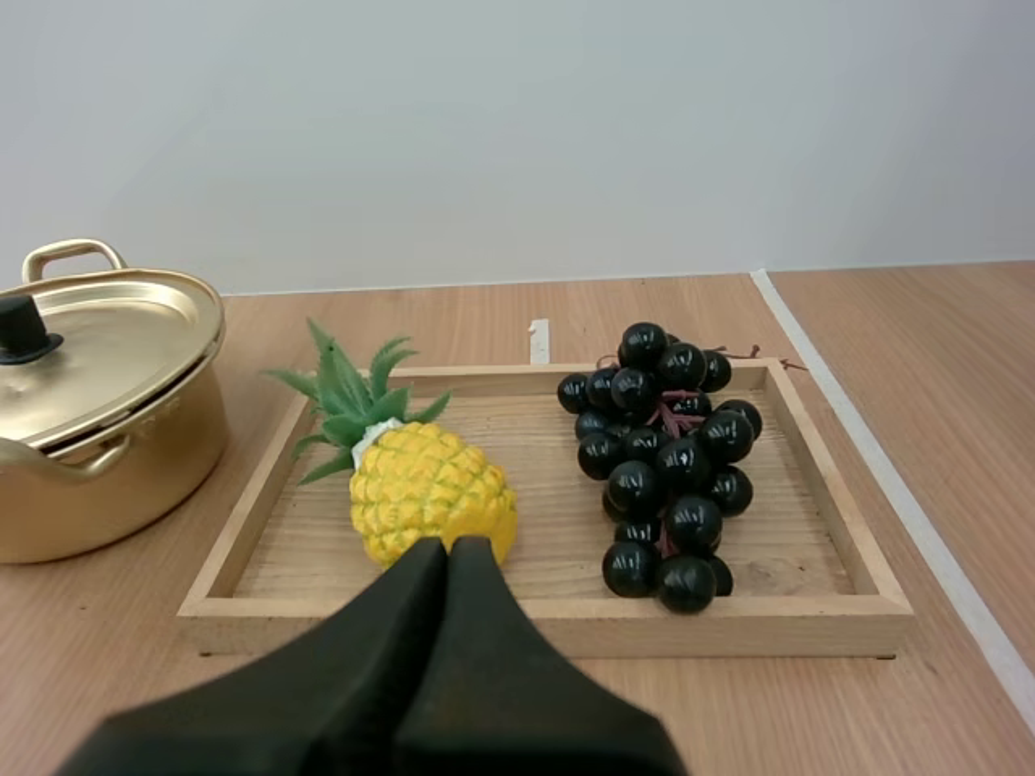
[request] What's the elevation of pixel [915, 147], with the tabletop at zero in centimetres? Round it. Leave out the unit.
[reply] 9
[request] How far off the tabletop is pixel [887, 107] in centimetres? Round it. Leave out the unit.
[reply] 11
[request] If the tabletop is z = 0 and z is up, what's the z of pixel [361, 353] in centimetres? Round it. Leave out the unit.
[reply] 0
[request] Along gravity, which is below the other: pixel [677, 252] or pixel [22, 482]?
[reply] pixel [677, 252]
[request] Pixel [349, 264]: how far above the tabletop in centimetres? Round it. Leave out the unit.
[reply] 2
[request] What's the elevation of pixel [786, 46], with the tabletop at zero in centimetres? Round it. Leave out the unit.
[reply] 15
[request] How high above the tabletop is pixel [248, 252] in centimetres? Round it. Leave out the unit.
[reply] 4
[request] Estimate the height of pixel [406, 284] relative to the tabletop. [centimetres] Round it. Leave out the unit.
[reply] 0
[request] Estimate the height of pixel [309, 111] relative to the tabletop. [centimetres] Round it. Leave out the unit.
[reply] 13
